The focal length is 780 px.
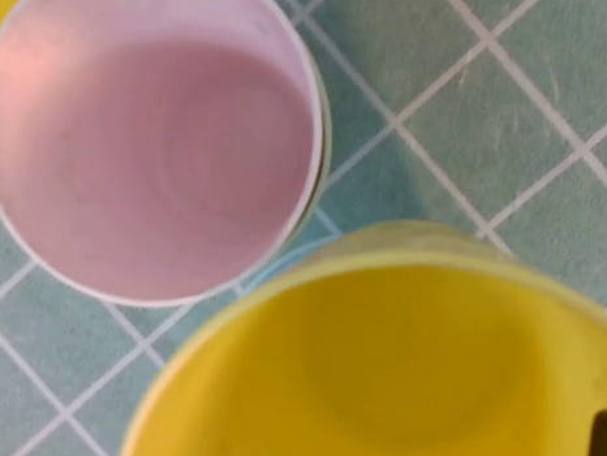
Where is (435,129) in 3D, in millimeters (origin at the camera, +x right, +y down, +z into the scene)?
(45, -33, 266)

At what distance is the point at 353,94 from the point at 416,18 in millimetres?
32

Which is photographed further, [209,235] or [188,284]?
[209,235]

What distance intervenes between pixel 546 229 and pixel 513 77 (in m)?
0.053

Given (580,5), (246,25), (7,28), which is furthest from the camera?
(580,5)

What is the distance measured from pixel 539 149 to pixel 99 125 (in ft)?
0.469

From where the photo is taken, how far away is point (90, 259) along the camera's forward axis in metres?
0.188

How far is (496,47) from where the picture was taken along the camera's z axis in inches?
10.29

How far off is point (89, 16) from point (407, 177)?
121mm

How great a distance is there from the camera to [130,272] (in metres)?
0.191

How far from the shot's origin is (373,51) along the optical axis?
0.266m

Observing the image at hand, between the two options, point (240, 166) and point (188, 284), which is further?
point (240, 166)

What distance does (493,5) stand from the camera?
26.0 cm

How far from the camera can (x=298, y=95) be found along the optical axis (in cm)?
24.7

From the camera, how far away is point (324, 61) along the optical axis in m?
0.268

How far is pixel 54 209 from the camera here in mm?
192

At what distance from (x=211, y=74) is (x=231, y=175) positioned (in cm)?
3.3

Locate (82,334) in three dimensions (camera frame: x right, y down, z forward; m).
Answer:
(-0.080, 0.039, 0.288)

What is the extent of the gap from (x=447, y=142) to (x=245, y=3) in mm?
104

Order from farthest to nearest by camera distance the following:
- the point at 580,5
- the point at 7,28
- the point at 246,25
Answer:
1. the point at 580,5
2. the point at 246,25
3. the point at 7,28

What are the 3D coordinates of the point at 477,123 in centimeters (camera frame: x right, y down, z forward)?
(5.9, -3.5, 26.5)

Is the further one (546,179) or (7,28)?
(546,179)

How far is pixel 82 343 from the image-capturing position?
28.8cm
